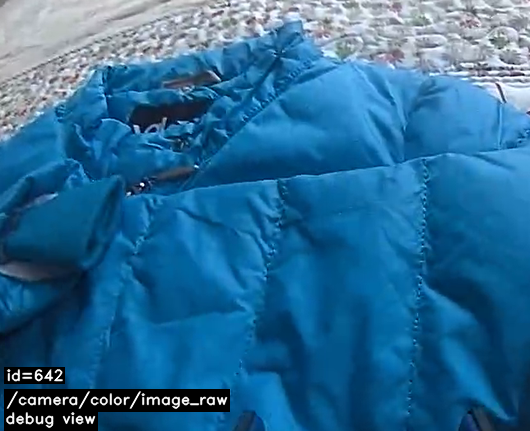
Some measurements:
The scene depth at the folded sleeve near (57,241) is 220 millimeters.
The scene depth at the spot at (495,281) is 142 millimeters.
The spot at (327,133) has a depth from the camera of 244 millimeters.
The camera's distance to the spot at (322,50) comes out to 325 millimeters.
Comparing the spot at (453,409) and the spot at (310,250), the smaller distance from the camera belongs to the spot at (453,409).
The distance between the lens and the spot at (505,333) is 131 millimeters.
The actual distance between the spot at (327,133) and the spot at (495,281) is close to 125 millimeters.
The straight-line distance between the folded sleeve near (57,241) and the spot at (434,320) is 167 millimeters.
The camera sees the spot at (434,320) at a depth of 151 millimeters.
